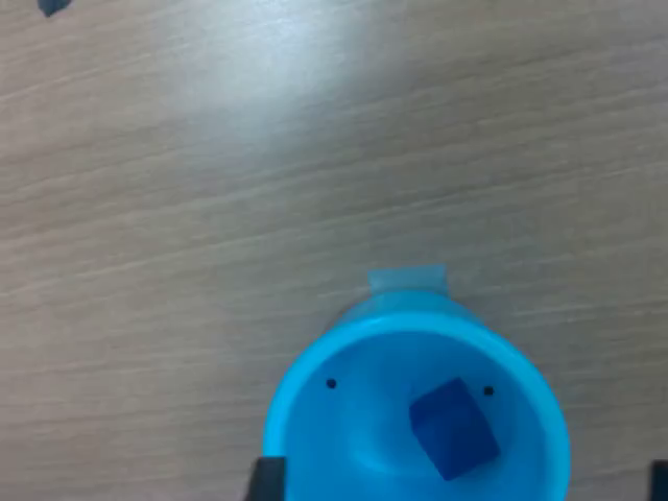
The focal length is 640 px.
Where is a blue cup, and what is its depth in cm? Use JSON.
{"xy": [314, 397], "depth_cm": 26.9}
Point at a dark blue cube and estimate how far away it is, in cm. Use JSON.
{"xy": [451, 428], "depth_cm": 24.8}
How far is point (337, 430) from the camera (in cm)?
27.9
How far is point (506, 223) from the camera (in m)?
0.268
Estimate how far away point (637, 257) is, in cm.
26.5
